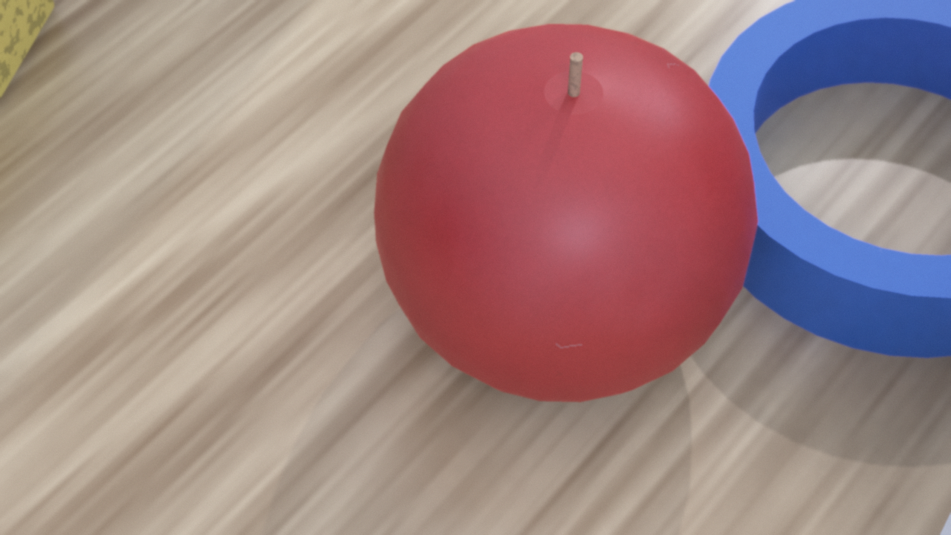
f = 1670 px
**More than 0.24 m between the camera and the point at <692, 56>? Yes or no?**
Yes.

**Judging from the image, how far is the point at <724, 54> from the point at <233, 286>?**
0.134 m.

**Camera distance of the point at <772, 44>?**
0.419 m.

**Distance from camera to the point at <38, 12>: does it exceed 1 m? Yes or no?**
No.

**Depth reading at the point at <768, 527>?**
0.364 m.

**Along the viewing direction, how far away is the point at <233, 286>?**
0.403 m.

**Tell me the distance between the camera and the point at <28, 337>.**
0.393 m.

